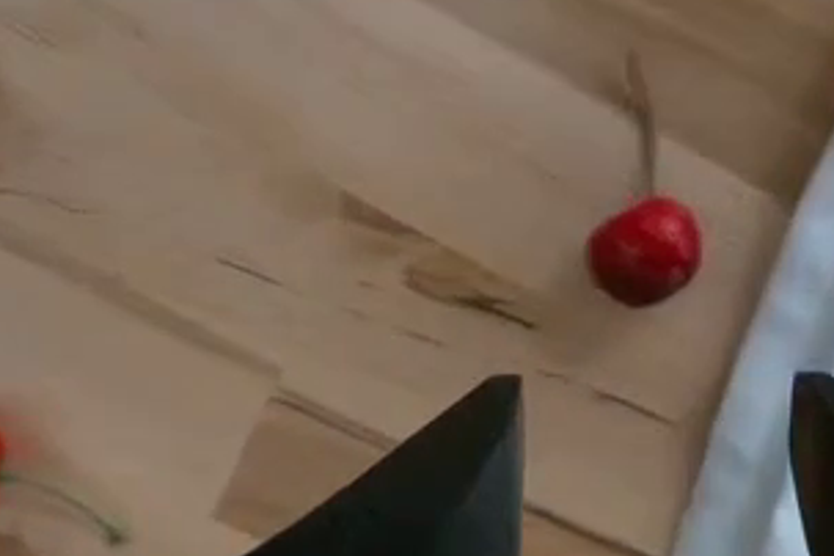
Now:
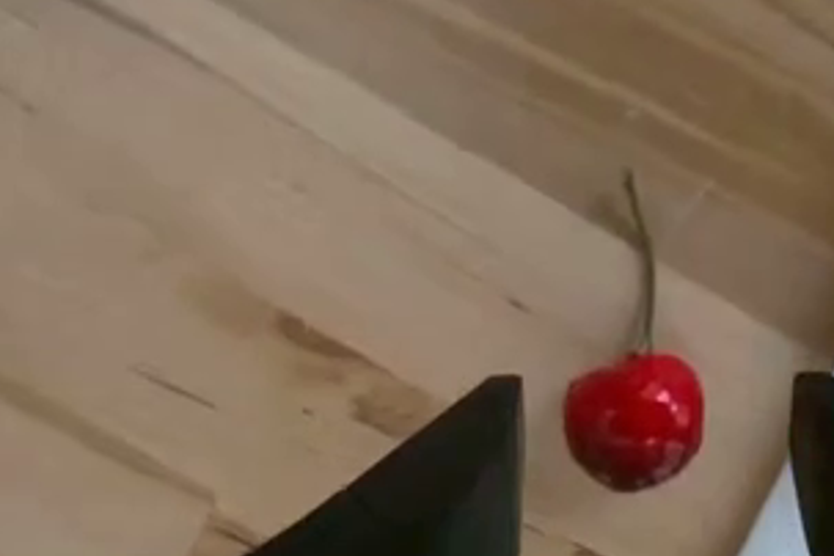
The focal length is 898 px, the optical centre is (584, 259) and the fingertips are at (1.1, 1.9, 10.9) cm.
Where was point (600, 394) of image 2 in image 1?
[617, 233]
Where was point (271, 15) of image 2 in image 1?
out of view
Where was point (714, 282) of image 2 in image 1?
[699, 146]
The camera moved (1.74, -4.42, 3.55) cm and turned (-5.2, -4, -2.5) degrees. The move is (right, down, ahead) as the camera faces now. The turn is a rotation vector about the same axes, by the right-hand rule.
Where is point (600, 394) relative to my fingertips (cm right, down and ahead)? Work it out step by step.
Same point in image 1: (617, 233)
Lens distortion: small
Corrected for the turn = (617, 233) rotated by (5.2, 4, 2.5) degrees = (683, 154)
Parallax in y = 154 − 394 = -240 px
Pixels from centre = 154 − 259 = -105 px
Depth = (focal length × move down − pixels from centre × move ahead) ÷ parallax = (898 × (-4.42) − (-105) × 3.55) ÷ (-240) = (-3969.16 − (-372.75)) ÷ (-240) = -3596.41 ÷ (-240) = 15.0 cm
Right of the camera = (x − centre x) × depth ÷ focal length = (600 − 584) × 15.0 ÷ 898 = 0.3 cm
Down from the camera = (y − centre y) × depth ÷ focal length = (394 − 259) × 15.0 ÷ 898 = 2.3 cm
Offset = (right, down, depth) − fingertips = (0.3, 2.3, 15.0) − (1.1, 1.9, 10.9) = (-0.8, 0.4, 4.1) cm
Between the fingers? no
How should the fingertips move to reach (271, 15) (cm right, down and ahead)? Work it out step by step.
Same point in image 1: out of view, so can't triangulate
Estimated depth ≈ 14.7 cm
Right of the camera = (x − centre x) × depth ÷ focal length = (271 − 584) × 14.7 ÷ 898 = -5.1 cm
Down from the camera = (y − centre y) × depth ÷ focal length = (15 − 259) × 14.7 ÷ 898 = -4.0 cm
Offset = (right, down, depth) − fingertips = (-5.1, -4.0, 14.7) − (1.1, 1.9, 10.9) = (-6.2, -5.9, 3.8) cm
Between the fingers? no
